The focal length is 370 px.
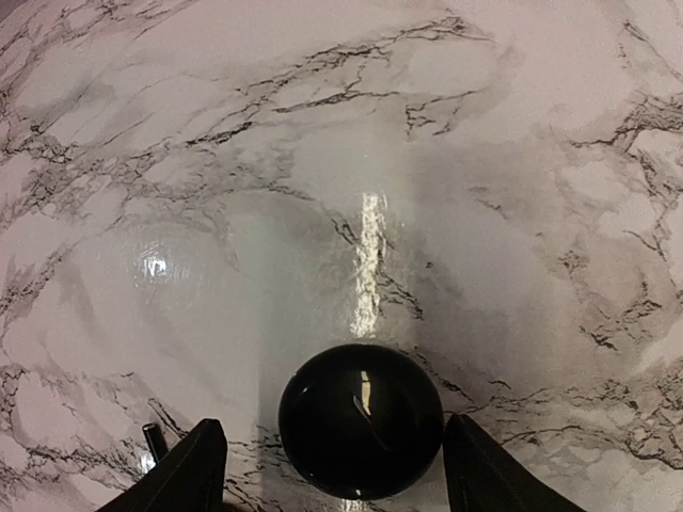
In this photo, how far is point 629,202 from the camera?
100 mm

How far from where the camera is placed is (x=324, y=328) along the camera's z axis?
4.65 inches

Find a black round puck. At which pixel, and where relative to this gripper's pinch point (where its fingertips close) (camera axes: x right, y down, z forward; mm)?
(361, 420), offset (6, -8, -4)

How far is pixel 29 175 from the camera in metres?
0.170

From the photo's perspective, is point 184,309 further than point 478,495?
Yes

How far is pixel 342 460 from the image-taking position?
0.088 m

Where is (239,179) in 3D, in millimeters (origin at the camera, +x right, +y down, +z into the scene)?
(-35, -27, 133)

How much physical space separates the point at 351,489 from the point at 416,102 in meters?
0.126

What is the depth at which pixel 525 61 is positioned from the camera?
4.52 inches

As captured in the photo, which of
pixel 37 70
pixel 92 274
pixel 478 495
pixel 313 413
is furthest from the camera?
pixel 37 70

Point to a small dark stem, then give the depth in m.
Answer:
[155, 440], 0.123 m

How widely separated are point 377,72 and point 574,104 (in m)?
0.077

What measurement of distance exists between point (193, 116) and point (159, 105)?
2.4 cm

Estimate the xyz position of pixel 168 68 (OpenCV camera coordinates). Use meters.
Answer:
(-0.080, -0.090, 0.152)

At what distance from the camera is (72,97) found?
16.9 centimetres

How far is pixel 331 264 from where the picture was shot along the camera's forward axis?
12.1cm

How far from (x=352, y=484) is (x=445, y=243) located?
0.255ft

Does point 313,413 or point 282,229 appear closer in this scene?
point 313,413

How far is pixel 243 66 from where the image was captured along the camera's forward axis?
0.141 meters
